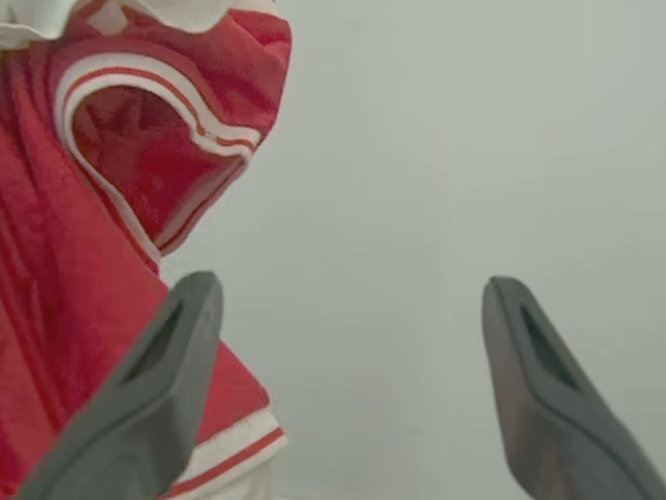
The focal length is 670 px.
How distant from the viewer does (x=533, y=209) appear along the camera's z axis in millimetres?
570

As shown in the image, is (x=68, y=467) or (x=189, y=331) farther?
(x=189, y=331)

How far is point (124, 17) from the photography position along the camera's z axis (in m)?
0.193

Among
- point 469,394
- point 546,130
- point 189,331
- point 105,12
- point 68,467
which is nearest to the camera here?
point 68,467

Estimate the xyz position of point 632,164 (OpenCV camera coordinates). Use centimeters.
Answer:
(23.9, -6.9, 52.2)

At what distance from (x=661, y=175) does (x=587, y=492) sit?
0.509 m

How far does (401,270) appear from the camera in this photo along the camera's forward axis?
64.4 cm

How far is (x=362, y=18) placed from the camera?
579 mm

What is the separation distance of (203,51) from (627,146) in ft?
1.389

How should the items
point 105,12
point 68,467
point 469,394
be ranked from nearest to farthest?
point 68,467 < point 105,12 < point 469,394

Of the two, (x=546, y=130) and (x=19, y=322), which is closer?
(x=19, y=322)

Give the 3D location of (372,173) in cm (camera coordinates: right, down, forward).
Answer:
(3.5, -7.2, 62.4)

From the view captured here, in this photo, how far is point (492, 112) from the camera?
0.557 m

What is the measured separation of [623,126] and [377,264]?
0.259 metres

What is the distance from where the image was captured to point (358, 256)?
0.660m

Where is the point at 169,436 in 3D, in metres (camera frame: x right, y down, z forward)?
(-0.021, 0.024, 0.084)

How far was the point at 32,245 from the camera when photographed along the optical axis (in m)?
0.198

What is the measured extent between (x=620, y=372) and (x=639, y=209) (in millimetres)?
153

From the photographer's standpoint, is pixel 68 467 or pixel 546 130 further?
pixel 546 130

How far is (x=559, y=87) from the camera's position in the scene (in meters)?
0.528

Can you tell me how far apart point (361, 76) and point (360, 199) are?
11.5 cm

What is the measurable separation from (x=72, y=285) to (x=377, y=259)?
1.549ft

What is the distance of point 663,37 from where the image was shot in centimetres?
48.4
